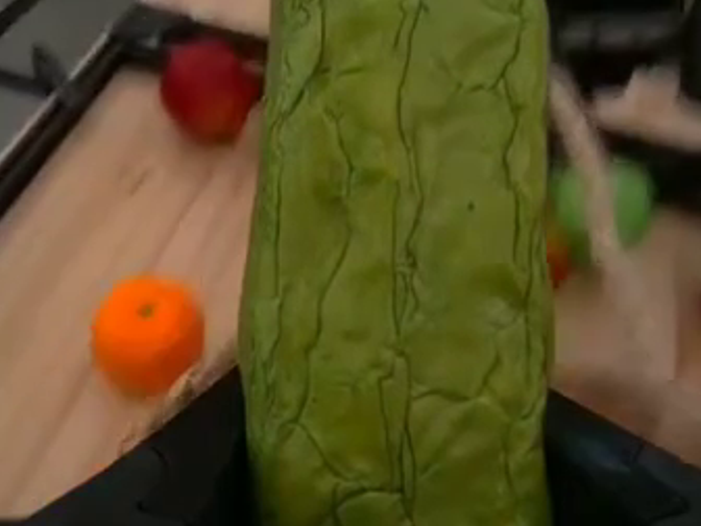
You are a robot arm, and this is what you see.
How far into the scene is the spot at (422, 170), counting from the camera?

Maybe 2.9 in.

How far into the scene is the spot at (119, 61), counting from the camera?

Maybe 25.5 in.

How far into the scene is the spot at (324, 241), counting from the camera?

Maybe 2.9 in.

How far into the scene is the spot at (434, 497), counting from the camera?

Maybe 2.8 in.

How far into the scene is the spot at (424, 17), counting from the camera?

Maybe 3.0 in.

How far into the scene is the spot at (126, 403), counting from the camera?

Maybe 17.0 in.

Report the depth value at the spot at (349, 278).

I'd say 2.9 in.

